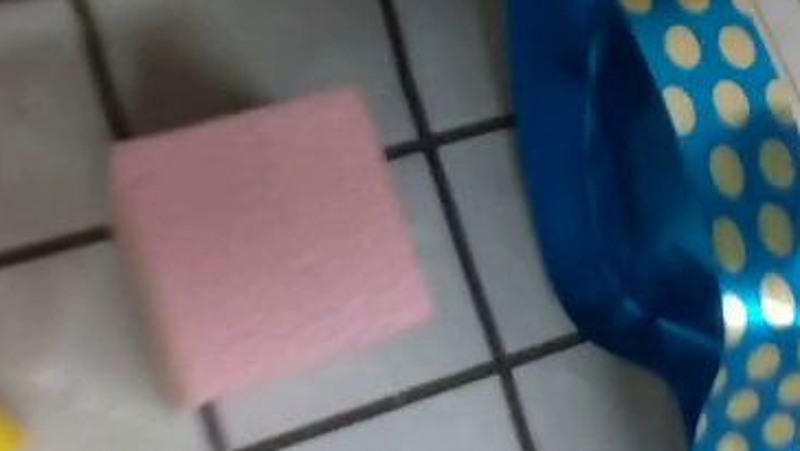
1. Grasp planning: width of the pink cube, in centimeters? Roughly is fine. Don't use digits.
Four centimetres
2. Depth reading at the pink cube, in centimeters? Roughly is fine. Don't use digits.
Eighteen centimetres
